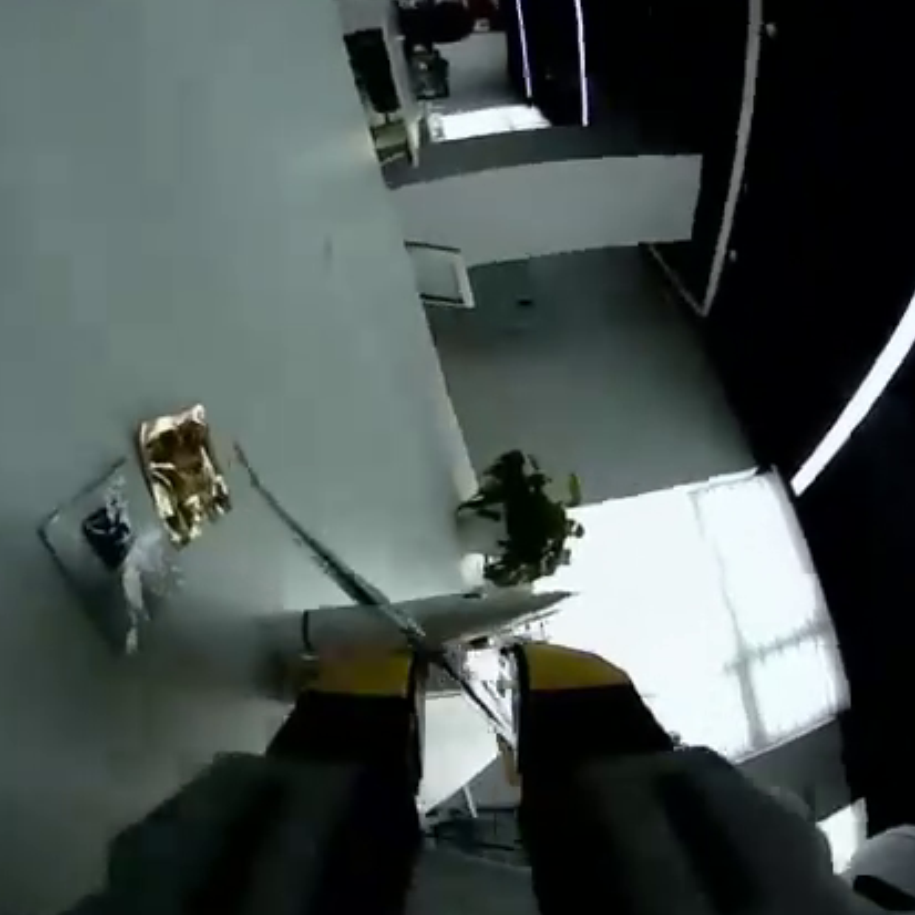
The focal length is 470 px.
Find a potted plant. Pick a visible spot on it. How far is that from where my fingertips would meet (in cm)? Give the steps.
Where the fingertips would meet: at (461, 611), depth ≈ 12.4 cm
Potted plant: at (512, 521), depth ≈ 112.2 cm
Ahead = object depth - fingertip depth = 112.2 - 12.4 = 99.8 cm
Right of the fingertips ≈ 10.6 cm
Down from the fingertips ≈ 17.0 cm
Straight-line distance = sqrt(ahead^2 + right^2 + down^2) = sqrt(99.8^2 + 10.6^2 + 17.0^2) = 101.8 cm
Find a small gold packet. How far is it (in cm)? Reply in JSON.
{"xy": [178, 459], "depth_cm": 20.6}
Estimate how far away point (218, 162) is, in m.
0.265
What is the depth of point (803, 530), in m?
2.363
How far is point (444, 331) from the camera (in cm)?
345.1
